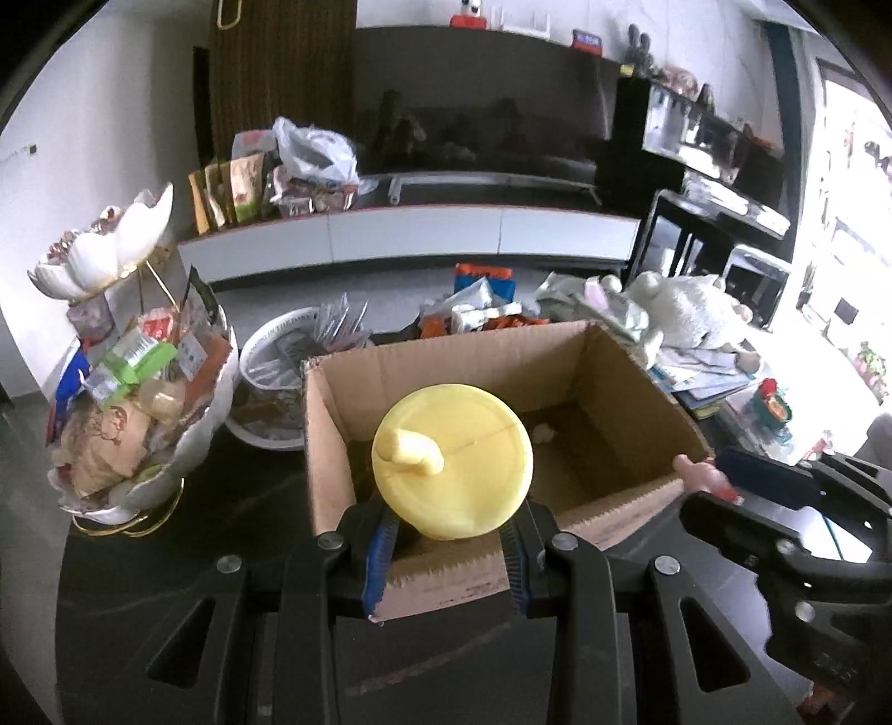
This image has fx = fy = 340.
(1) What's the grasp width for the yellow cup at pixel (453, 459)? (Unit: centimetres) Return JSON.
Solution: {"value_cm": 4.3}
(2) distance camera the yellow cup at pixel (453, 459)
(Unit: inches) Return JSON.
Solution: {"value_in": 3.4}
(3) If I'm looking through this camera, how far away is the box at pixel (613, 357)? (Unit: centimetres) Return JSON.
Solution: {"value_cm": 25.0}
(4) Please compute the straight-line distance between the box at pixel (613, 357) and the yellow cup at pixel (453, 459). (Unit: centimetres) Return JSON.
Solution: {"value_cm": 21.3}
